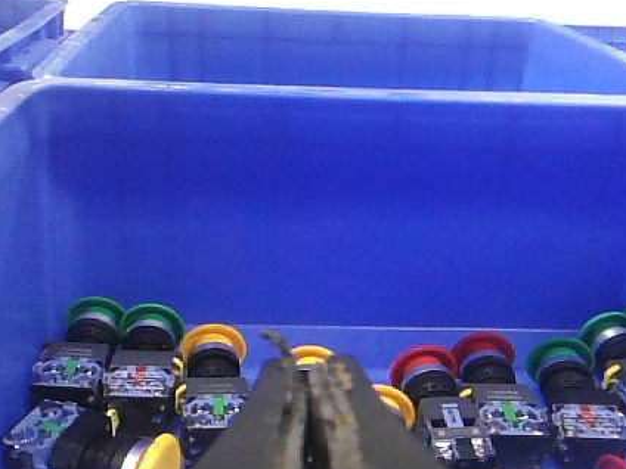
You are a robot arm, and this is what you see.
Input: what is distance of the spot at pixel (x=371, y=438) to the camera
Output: 9.0 centimetres.
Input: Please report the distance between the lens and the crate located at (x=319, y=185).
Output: 43.3 centimetres.
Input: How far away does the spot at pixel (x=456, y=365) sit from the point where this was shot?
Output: 42.4 centimetres.
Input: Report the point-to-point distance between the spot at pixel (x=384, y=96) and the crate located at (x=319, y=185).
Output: 6.4 centimetres.
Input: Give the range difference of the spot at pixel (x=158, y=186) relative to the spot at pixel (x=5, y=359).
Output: 8.3 centimetres.
